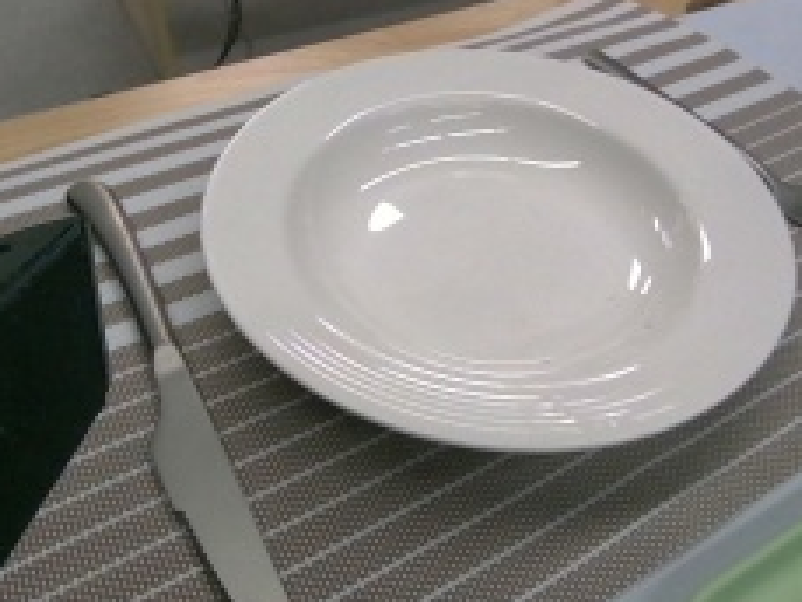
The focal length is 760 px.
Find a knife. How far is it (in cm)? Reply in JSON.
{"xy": [197, 470], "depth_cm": 23.1}
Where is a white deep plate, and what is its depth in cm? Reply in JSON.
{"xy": [495, 239], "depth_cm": 30.4}
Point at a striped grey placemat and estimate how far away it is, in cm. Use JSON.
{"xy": [443, 547], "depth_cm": 21.8}
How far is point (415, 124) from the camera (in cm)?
33.3
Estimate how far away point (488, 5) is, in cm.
51.4
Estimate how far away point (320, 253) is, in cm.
28.2
